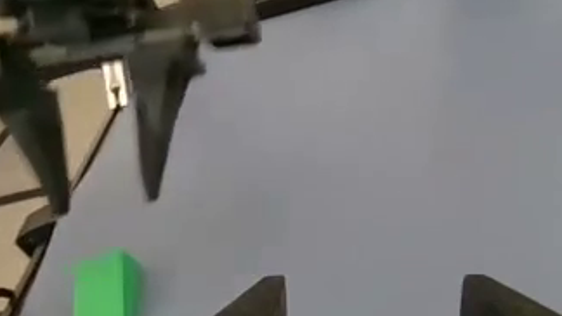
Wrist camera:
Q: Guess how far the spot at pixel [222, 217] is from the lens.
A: Approx. 339 mm.
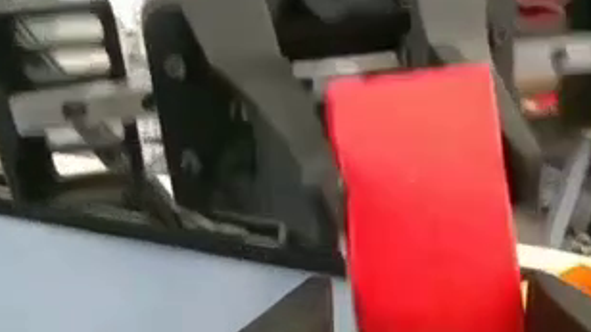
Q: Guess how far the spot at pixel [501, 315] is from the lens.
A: Approx. 97 mm.
